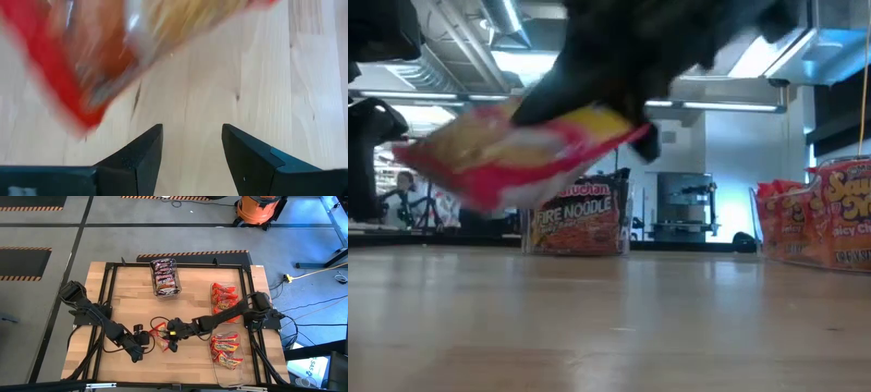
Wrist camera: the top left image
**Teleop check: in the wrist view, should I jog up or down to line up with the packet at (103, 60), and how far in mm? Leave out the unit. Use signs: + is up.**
35

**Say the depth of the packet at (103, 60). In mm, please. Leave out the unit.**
159

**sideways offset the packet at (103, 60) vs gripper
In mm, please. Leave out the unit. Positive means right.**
-76

